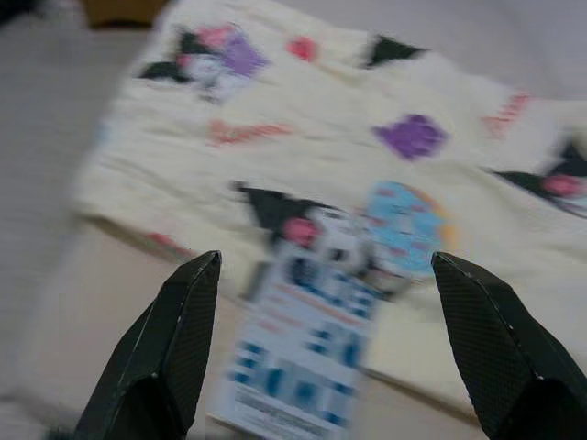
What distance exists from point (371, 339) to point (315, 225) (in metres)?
0.151

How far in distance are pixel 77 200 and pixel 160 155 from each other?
0.131m

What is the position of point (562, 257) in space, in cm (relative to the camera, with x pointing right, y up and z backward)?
(33.6, -4.4, -48.1)

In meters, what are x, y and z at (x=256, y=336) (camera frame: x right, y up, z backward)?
(-0.040, -0.119, -0.392)

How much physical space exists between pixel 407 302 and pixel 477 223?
0.516 feet

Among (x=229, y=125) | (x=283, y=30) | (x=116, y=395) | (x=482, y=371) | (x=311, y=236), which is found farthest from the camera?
(x=283, y=30)

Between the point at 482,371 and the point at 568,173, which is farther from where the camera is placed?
the point at 568,173

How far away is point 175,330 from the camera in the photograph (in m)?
0.075

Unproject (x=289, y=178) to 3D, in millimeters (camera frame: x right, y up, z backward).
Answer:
(-8, 60, -534)

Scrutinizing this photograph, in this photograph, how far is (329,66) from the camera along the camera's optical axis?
701 millimetres

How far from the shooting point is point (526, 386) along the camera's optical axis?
6.8cm

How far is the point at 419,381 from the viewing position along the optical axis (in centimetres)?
39.9

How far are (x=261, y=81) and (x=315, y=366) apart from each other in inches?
19.05

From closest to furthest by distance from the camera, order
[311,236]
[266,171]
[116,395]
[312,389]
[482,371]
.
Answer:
[116,395]
[482,371]
[312,389]
[311,236]
[266,171]

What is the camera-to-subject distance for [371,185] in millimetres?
533

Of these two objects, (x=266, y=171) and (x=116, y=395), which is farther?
(x=266, y=171)

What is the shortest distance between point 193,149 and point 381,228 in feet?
0.960

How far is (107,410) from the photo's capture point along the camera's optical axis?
0.061 metres

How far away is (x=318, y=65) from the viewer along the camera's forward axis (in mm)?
703

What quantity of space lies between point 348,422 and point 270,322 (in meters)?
0.125

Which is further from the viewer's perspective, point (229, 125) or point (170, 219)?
point (229, 125)

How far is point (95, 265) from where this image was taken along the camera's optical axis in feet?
1.605

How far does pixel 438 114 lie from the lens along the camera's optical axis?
2.092 feet
